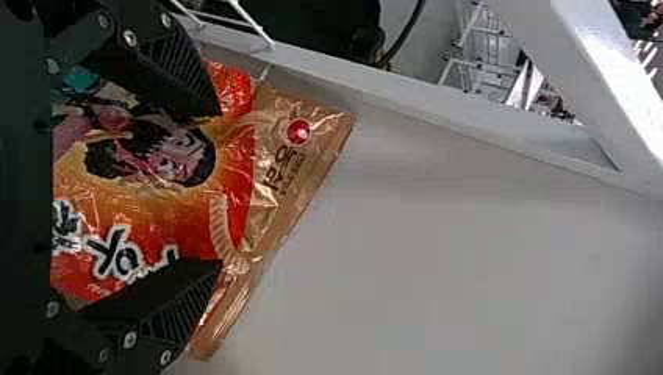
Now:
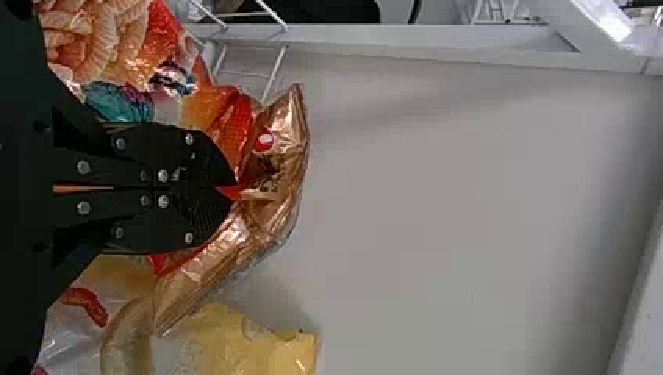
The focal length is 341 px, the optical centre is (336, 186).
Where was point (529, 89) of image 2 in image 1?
[547, 191]
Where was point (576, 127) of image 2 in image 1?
[595, 250]
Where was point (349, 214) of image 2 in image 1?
[318, 287]
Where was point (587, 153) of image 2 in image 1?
[603, 286]
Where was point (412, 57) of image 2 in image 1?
[417, 117]
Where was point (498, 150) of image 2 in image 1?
[500, 255]
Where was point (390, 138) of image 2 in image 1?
[377, 207]
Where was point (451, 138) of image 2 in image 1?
[448, 225]
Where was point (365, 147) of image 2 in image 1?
[347, 210]
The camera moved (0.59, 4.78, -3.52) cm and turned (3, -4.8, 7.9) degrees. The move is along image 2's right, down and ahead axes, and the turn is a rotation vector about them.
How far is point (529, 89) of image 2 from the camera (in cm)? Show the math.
In image 1: (547, 191)
Lens distortion: small
With the camera's turn undone = (547, 191) rotated by (-3, 4.8, -7.9) degrees = (589, 177)
Disparity in y = 177 − 89 = 88 px
Pixels from centre = 177 − 186 = -9 px
Depth = (focal length × move down − pixels from centre × move ahead) ÷ disparity = (341 × 4.78 − (-9) × (-3.52)) ÷ 88 = (1629.98 − 31.68) ÷ 88 = 1598.3 ÷ 88 = 18.2 cm
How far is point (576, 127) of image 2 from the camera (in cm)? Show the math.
In image 1: (595, 250)
Lens distortion: small
With the camera's turn undone = (595, 250) rotated by (-3, 4.8, -7.9) degrees = (654, 233)
Disparity in y = 233 − 127 = 106 px
Pixels from centre = 233 − 186 = 47 px
Depth = (focal length × move down − pixels from centre × move ahead) ÷ disparity = (341 × 4.78 − 47 × (-3.52)) ÷ 106 = (1629.98 − (-165.44)) ÷ 106 = 1795.42 ÷ 106 = 16.9 cm
